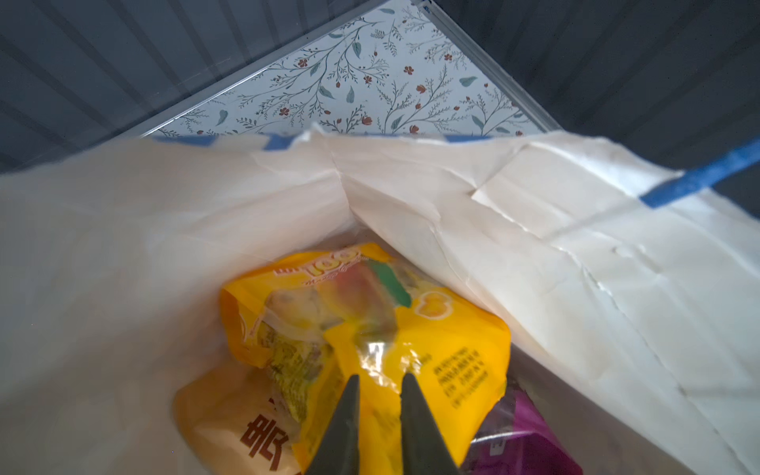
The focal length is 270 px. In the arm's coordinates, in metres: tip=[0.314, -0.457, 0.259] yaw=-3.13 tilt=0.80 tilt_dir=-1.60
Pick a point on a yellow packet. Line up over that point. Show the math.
Yellow packet: pixel (370, 321)
Where the gripper would land: (376, 385)
Error right in the picture ~ -0.002 m
Error up in the picture ~ 0.025 m
Picture right, in the arm's axes = (cos(yaw), sin(yaw)) = (cos(-3.13), sin(-3.13)) = (-1.000, -0.012)
Picture up, in the arm's axes = (-sin(yaw), cos(yaw)) = (0.012, -1.000)
Move = error right * picture right + error up * picture up = -0.002 * (-1.000, -0.012) + 0.025 * (0.012, -1.000) = (0.002, -0.025) m
New position = tip + move = (0.314, -0.457) + (0.002, -0.025) = (0.316, -0.482) m
Length of the move = sqrt(0.002**2 + (-0.025)**2) = 0.025 m
Lined up before the move (within 0.02 m)? 0.025 >= 0.02, so no
